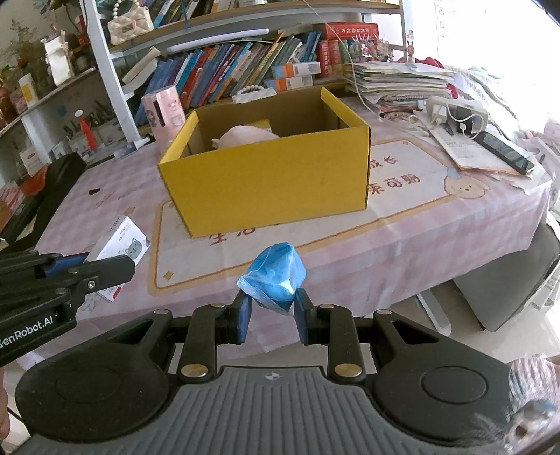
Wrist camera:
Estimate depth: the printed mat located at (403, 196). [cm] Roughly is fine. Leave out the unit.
35
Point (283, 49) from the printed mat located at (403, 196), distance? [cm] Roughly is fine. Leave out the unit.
65
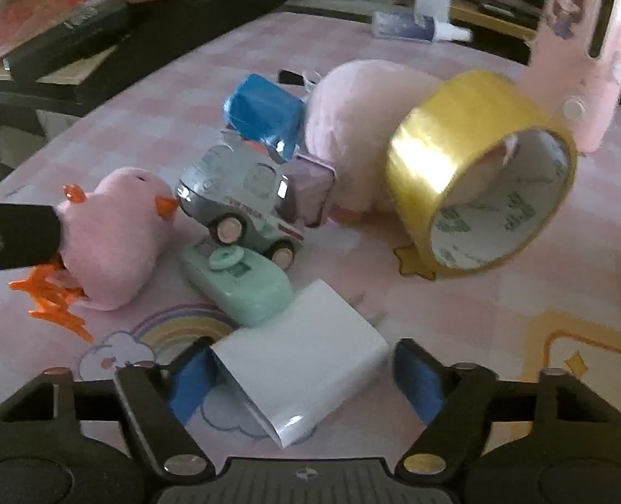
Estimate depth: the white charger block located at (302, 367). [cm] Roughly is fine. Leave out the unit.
12
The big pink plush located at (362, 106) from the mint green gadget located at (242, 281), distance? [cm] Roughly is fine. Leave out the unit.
10
